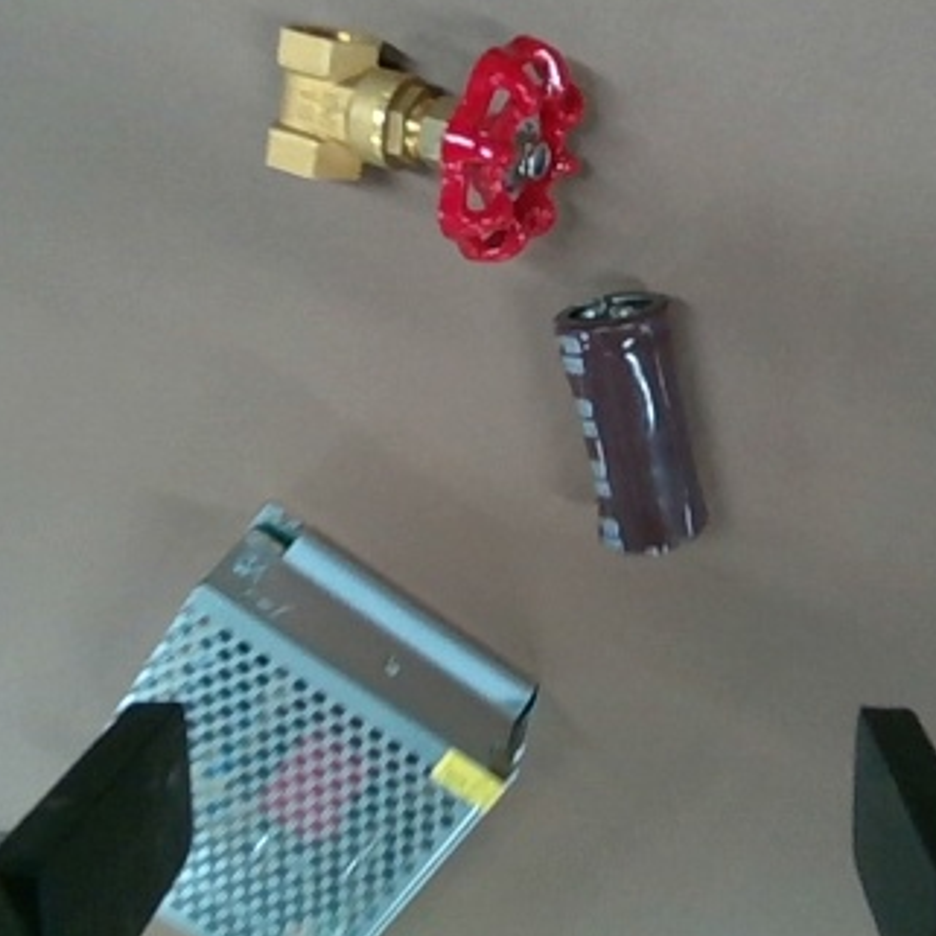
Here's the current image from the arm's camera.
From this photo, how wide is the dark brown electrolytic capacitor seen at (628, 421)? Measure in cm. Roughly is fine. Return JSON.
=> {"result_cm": 3}
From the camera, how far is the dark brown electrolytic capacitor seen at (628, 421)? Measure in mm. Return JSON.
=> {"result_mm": 283}
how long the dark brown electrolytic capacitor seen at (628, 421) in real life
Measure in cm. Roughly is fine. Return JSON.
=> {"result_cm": 7}
